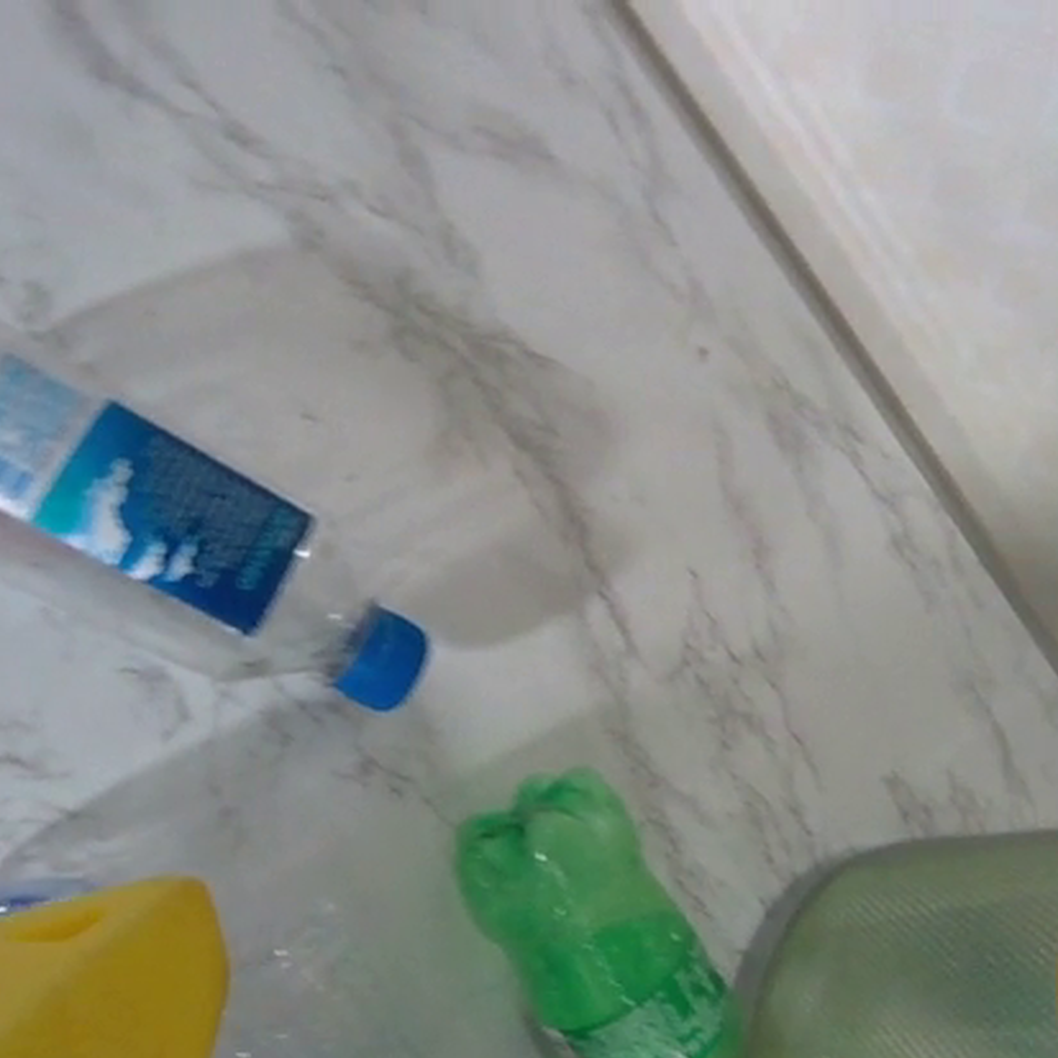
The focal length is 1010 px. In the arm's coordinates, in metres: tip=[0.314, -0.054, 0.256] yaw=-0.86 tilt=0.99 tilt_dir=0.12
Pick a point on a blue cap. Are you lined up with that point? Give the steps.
Blue cap: pixel (388, 646)
Spot straight below the gripper: (67, 882)
Offset right in the image: about 0.071 m
Offset up in the image: about 0.071 m
Image right, in the arm's axes = (cos(yaw), sin(yaw)) = (cos(-0.86), sin(-0.86)) = (0.652, -0.758)
Image up, in the arm's axes = (-sin(yaw), cos(yaw)) = (0.758, 0.652)
Move = offset right * image right + offset up * image up = 0.071 * (0.652, -0.758) + 0.071 * (0.758, 0.652) = (0.100, -0.008) m
Goal = tip + move = (0.314, -0.054) + (0.100, -0.008) = (0.414, -0.062) m
Length of the move = sqrt(0.100^2 + (-0.008)^2) = 0.100 m
Lined up (within 0.02 m)? 0.100 >= 0.02, so no
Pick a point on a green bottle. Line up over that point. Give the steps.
Green bottle: pixel (616, 972)
Spot straight below the gripper: (67, 882)
Offset right in the image: about 0.150 m
Offset up in the image: about -0.026 m
Image right, in the arm's axes = (cos(yaw), sin(yaw)) = (cos(-0.86), sin(-0.86)) = (0.652, -0.758)
Image up, in the arm's axes = (-sin(yaw), cos(yaw)) = (0.758, 0.652)
Move = offset right * image right + offset up * image up = 0.150 * (0.652, -0.758) + (-0.026) * (0.758, 0.652) = (0.078, -0.131) m
Goal = tip + move = (0.314, -0.054) + (0.078, -0.131) = (0.392, -0.185) m
Length of the move = sqrt(0.078^2 + (-0.131)^2) = 0.152 m
Lined up to begin with (within 0.02 m)? 0.152 >= 0.02, so no
